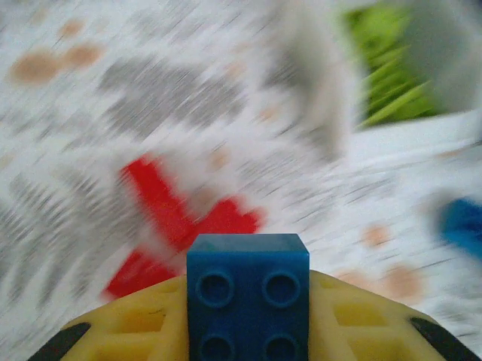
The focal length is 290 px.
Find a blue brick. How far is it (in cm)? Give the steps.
Position in the image: (248, 280)
Endpoints: (187, 297), (308, 297)
Span in pixels = 308 - 187 = 121 px
Physical span ≈ 3.1 cm
Depth = focal length · physical span / span in pixels = 290 · 3.1 / 121 = 7.4 cm
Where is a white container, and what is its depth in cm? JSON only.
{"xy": [442, 34], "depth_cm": 23.3}
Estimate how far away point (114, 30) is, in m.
0.288
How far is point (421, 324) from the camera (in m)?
0.060
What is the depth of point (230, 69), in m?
0.278
